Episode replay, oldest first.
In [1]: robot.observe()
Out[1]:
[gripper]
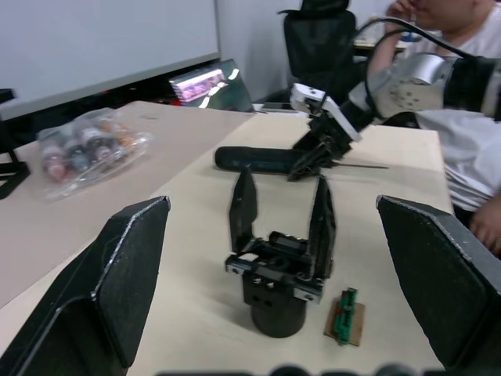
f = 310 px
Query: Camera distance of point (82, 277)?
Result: About 60 mm from the camera.
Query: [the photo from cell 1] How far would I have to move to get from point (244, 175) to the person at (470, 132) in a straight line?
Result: approx 835 mm
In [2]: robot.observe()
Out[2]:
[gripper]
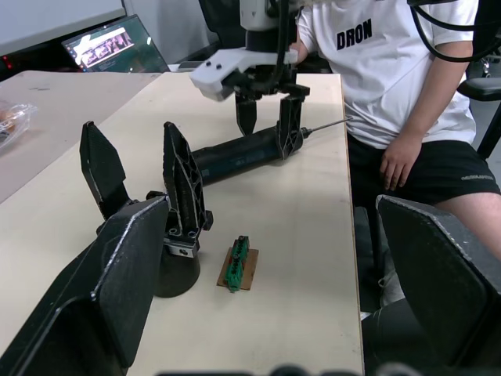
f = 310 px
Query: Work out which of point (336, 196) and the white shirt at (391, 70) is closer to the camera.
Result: It's point (336, 196).
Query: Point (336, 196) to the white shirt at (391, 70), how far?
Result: Around 629 mm, point to point.
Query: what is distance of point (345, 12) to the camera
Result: Its depth is about 868 mm.
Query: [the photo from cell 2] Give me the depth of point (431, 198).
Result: 751 mm or so.
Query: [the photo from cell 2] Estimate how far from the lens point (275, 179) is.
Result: The camera is 363 mm from point (275, 179).
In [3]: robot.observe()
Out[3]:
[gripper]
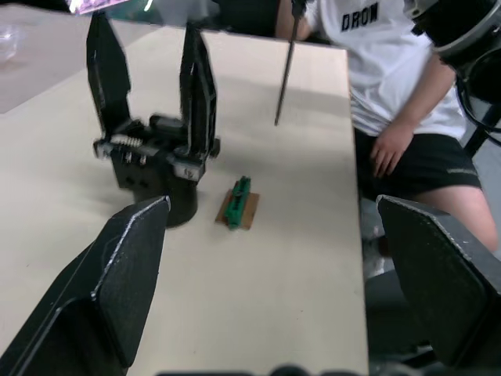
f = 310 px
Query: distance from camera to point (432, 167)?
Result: 756 mm from the camera.
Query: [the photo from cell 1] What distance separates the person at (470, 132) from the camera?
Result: 803 mm from the camera.
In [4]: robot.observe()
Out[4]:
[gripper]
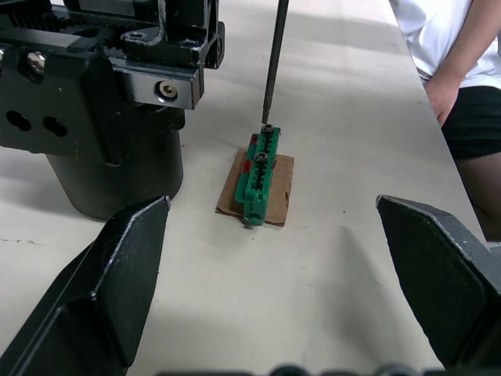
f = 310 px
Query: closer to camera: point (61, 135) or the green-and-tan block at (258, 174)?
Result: Pretty sure it's point (61, 135).
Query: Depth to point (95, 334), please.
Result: Roughly 61 mm.
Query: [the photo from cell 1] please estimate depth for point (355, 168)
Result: 491 mm from the camera.
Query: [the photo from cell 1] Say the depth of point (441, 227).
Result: Around 71 mm.
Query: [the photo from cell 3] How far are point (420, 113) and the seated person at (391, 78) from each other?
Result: It's about 117 mm.
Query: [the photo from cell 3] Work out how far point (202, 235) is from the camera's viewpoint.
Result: 232 mm.
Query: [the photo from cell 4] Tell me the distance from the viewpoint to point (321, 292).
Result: It's about 106 mm away.
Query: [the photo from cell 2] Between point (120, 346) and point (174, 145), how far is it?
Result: ~129 mm
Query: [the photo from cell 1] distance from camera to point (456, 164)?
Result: 818 mm, roughly.
